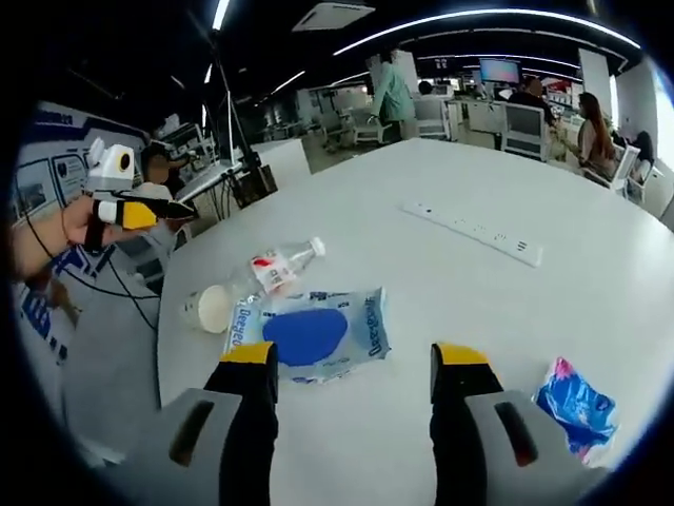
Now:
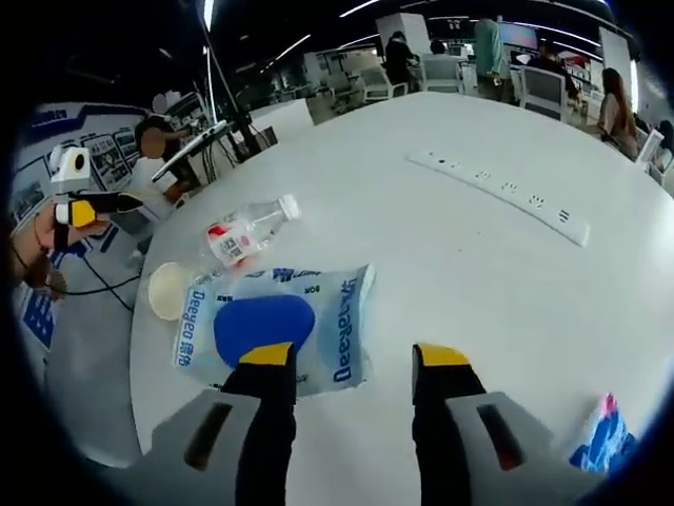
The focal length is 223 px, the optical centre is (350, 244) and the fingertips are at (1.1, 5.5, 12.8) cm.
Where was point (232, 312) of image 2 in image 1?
[278, 324]
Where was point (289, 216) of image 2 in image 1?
[317, 253]
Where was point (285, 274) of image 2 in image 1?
[321, 295]
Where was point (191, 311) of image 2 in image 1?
[239, 324]
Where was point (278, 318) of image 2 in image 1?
[318, 326]
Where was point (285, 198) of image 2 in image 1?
[314, 239]
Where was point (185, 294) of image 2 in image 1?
[233, 311]
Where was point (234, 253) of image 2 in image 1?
[275, 280]
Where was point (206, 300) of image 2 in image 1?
[252, 316]
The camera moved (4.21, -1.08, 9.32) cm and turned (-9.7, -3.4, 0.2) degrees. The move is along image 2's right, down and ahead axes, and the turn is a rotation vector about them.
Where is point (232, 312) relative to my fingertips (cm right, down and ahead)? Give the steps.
Match in image 1: (278, 324)
Lens distortion: too large to triangulate
Estimated depth ≈ 19.1 cm
Right of the camera ≈ -11.7 cm
Down from the camera ≈ 6.7 cm
From the fingertips = (right, down, depth) - fingertips = (-11.7, 6.7, 19.1) - (1.1, 5.5, 12.8) = (-12.8, 1.2, 6.3) cm
If I closed now, would that point be between the fingertips? no
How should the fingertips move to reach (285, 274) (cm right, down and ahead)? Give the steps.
Match in image 1: (321, 295)
Lens distortion: small
Corrected for the turn = (321, 295) rotated by (9.7, 3.4, -0.2) degrees = (335, 256)
Disparity in x = 335 - 285 = 50 px
Pixels from centre = 335 - 350 = -15 px
Depth = (focal length * move right - pixels from centre * move ahead) / disparity = (223 * 4.21 - (-15) * 9.32) / 50 = (938.83 - (-139.8)) / 50 = 1078.63 / 50 = 21.6 cm
Right of the camera ≈ -6.5 cm
Down from the camera ≈ 3.0 cm
From the fingertips = (right, down, depth) - fingertips = (-6.5, 3.0, 21.6) - (1.1, 5.5, 12.8) = (-7.6, -2.5, 8.8) cm
If I closed now, would that point be between the fingertips? no
